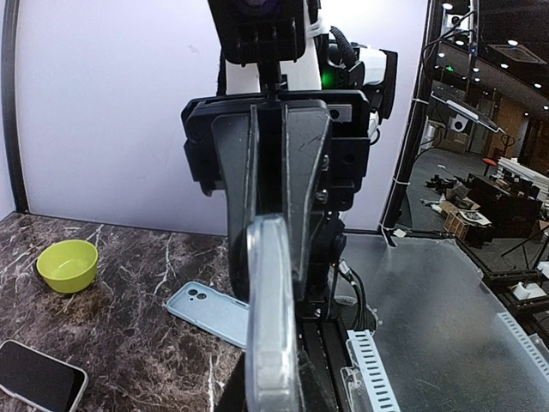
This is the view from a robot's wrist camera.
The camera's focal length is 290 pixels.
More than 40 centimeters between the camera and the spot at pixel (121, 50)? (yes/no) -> Yes
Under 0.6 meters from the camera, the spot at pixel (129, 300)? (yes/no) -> Yes
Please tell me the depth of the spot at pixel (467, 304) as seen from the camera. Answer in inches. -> About 19.6 inches
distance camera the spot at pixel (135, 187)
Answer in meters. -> About 0.656 meters
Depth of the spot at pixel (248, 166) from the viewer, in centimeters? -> About 11.6 centimeters
